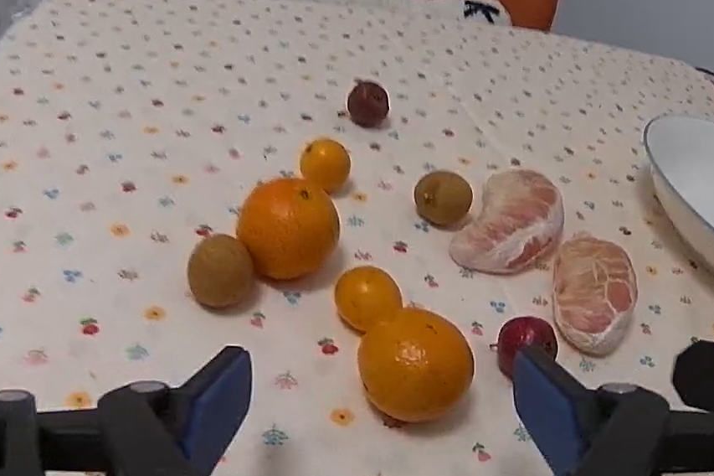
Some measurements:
After rotating the image 180 degrees, would the brown fruit @ x=440, y=193 be shown higher than the small orange @ x=417, y=363? no
If the camera's view of one object were obstructed by the other after lining them up, which would be doing the obstructing, the small orange @ x=417, y=363 or the brown fruit @ x=440, y=193? the small orange
